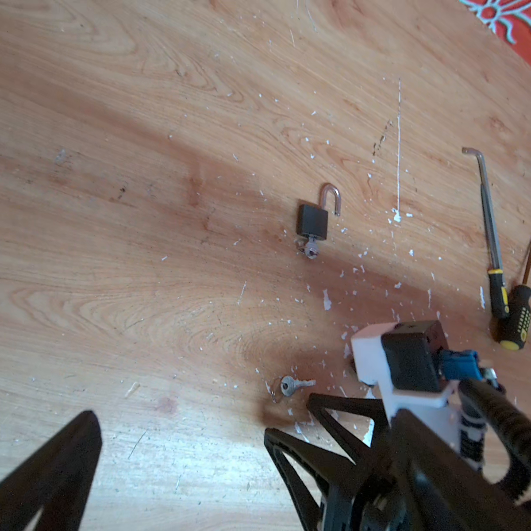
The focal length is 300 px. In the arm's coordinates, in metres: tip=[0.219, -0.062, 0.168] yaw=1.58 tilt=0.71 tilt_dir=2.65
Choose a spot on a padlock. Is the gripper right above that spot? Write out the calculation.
Padlock: at (314, 221)
Where the gripper would land: (164, 350)
Gap right in the image ≈ 0.141 m
Gap up in the image ≈ 0.110 m
Image right, in the arm's axes = (cos(yaw), sin(yaw)) = (cos(1.58), sin(1.58)) = (-0.009, 1.000)
Image up, in the arm's axes = (-sin(yaw), cos(yaw)) = (-1.000, -0.009)
Move = gap right · image right + gap up · image up = 0.141 · (-0.009, 1.000) + 0.110 · (-1.000, -0.009) = (-0.111, 0.140) m
Target = tip + move = (0.219, -0.062) + (-0.111, 0.140) = (0.108, 0.078) m
Distance to move = √((-0.111)² + 0.140²) = 0.179 m
Lined up (within 0.02 m)? 0.179 ≥ 0.02, so no
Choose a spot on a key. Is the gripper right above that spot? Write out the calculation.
Key: at (310, 249)
Where the gripper would land: (164, 350)
Gap right in the image ≈ 0.139 m
Gap up in the image ≈ 0.084 m
Image right, in the arm's axes = (cos(yaw), sin(yaw)) = (cos(1.58), sin(1.58)) = (-0.009, 1.000)
Image up, in the arm's axes = (-sin(yaw), cos(yaw)) = (-1.000, -0.009)
Move = gap right · image right + gap up · image up = 0.139 · (-0.009, 1.000) + 0.084 · (-1.000, -0.009) = (-0.085, 0.138) m
Target = tip + move = (0.219, -0.062) + (-0.085, 0.138) = (0.134, 0.076) m
Distance to move = √((-0.085)² + 0.138²) = 0.162 m
Lined up (within 0.02 m)? 0.162 ≥ 0.02, so no
